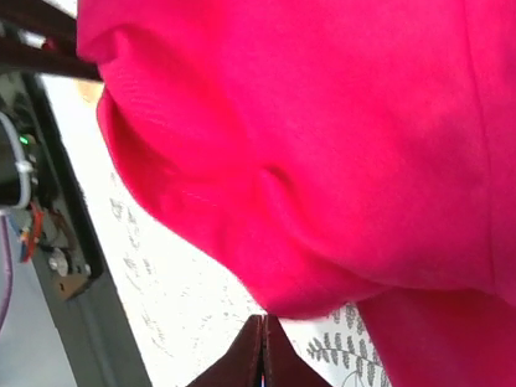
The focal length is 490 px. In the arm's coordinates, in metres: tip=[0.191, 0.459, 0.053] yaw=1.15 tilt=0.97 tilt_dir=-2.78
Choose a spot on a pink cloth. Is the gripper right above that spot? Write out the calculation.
Pink cloth: pixel (422, 142)
Going straight down, the gripper lands at: (329, 301)
Error right in the image ≈ 0.044 m
Error up in the image ≈ 0.055 m
Image right, in the arm's axes = (cos(yaw), sin(yaw)) = (cos(1.15), sin(1.15)) = (0.408, 0.913)
Image up, in the arm's axes = (-sin(yaw), cos(yaw)) = (-0.913, 0.408)
Move = error right × image right + error up × image up = 0.044 × (0.408, 0.913) + 0.055 × (-0.913, 0.408) = (-0.032, 0.063) m
Goal = tip + move = (0.191, 0.459) + (-0.032, 0.063) = (0.159, 0.522) m
Distance to move = √((-0.032)² + 0.063²) = 0.071 m
Lined up (within 0.02 m)? 0.071 ≥ 0.02, so no
